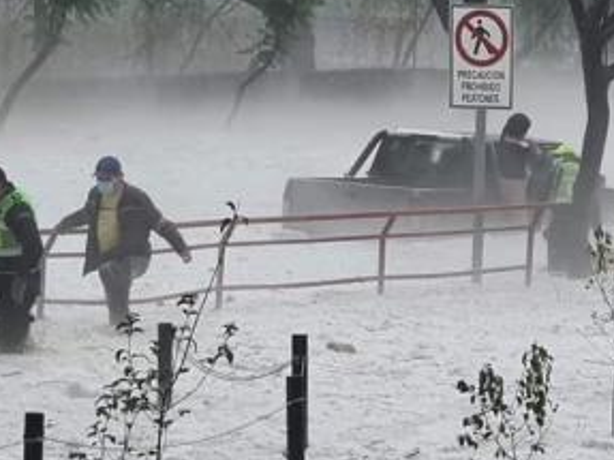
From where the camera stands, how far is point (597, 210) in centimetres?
2545

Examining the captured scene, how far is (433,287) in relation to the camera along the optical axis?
74.1 ft

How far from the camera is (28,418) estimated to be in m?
9.64

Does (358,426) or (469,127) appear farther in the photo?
(469,127)

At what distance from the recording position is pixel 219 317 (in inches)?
757

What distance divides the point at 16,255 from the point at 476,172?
831 centimetres

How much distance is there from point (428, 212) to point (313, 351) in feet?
13.9

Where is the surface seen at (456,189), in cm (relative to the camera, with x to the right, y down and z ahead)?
(170, -46, 2603)

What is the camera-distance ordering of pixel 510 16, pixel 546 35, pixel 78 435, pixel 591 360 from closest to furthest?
1. pixel 78 435
2. pixel 591 360
3. pixel 510 16
4. pixel 546 35

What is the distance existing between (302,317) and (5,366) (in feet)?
13.7

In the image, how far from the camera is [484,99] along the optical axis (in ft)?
71.9

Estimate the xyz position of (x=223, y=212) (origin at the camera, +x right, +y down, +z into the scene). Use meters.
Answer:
(-1.19, -0.24, 32.65)

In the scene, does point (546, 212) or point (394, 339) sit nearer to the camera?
point (394, 339)

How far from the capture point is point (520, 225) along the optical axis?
79.2 ft

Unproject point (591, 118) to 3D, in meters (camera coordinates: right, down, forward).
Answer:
(3.16, -1.24, 25.42)

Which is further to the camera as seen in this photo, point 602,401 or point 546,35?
point 546,35

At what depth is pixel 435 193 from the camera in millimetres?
25918

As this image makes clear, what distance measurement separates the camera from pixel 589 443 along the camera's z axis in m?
13.2

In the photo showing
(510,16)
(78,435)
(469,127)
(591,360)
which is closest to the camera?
(78,435)

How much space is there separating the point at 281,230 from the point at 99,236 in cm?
1087

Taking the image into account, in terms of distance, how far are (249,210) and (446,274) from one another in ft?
36.0

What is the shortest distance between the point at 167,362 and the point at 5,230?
4.58 m

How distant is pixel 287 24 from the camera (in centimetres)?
4588
